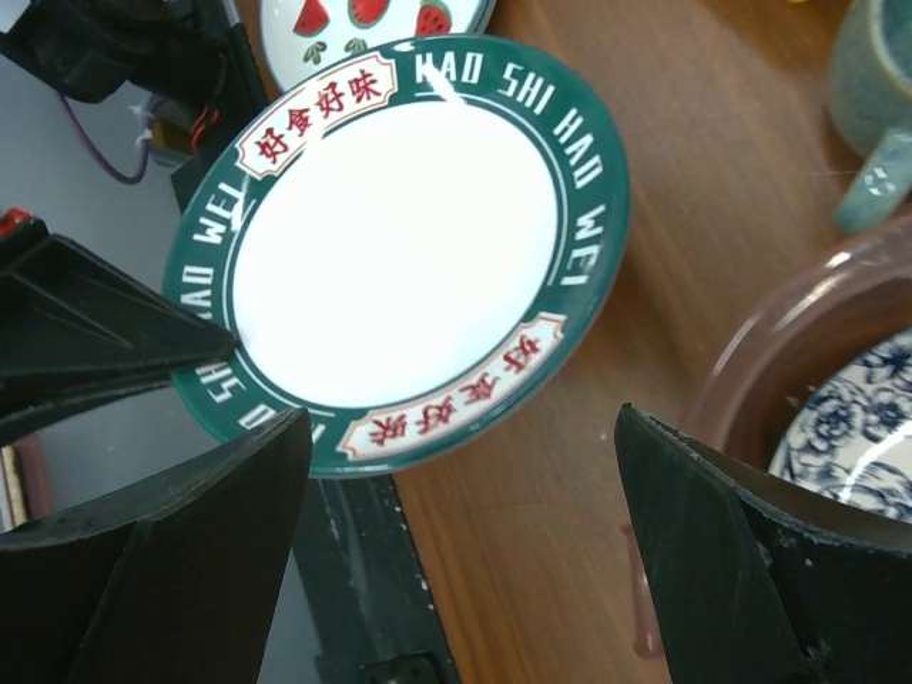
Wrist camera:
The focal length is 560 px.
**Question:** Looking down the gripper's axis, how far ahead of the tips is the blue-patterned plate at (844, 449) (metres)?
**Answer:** Approximately 0.046 m.

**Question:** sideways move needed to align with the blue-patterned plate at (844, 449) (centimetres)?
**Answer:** Right by 17.4 cm.

